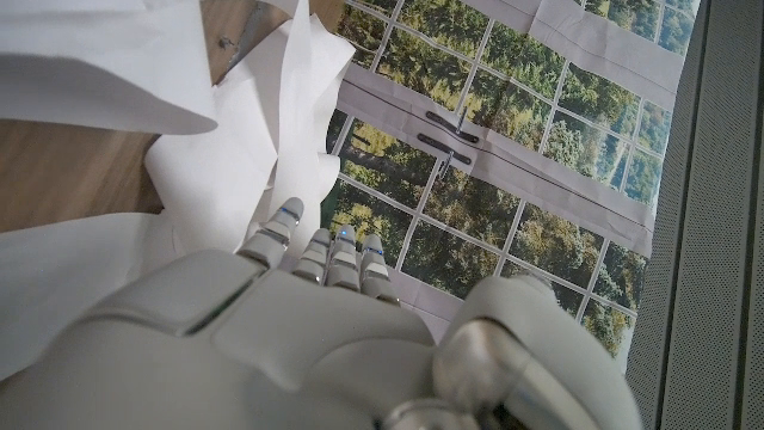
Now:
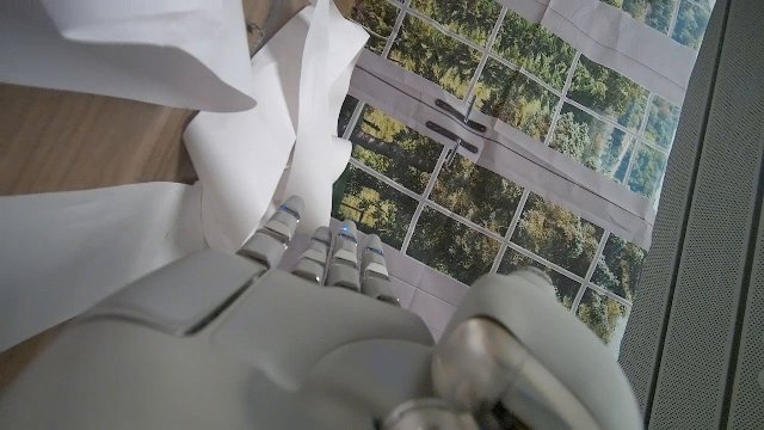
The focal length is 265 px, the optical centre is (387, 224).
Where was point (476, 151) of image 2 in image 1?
[470, 162]
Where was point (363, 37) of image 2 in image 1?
[349, 51]
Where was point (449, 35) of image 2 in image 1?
[437, 47]
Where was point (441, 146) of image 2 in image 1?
[433, 158]
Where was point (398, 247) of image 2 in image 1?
[392, 264]
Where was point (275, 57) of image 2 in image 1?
[252, 73]
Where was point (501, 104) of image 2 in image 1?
[493, 114]
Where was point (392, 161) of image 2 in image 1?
[383, 176]
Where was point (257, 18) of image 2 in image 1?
[230, 32]
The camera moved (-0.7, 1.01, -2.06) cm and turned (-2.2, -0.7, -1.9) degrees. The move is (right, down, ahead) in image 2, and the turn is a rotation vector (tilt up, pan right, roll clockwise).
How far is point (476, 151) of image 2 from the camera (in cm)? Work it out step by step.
In image 1: (470, 162)
Lens distortion: small
Without the rotation = (470, 162) rotated by (2.2, 0.7, 1.9) degrees = (477, 154)
Shift in y = 154 - 151 = 3 px, too small to triangulate
Depth by eye ≈ 57.7 cm
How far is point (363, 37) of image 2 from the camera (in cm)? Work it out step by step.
In image 1: (349, 51)
Lens distortion: small, but non-square pixels can throw off triangulation
Depth by eye ≈ 39.7 cm
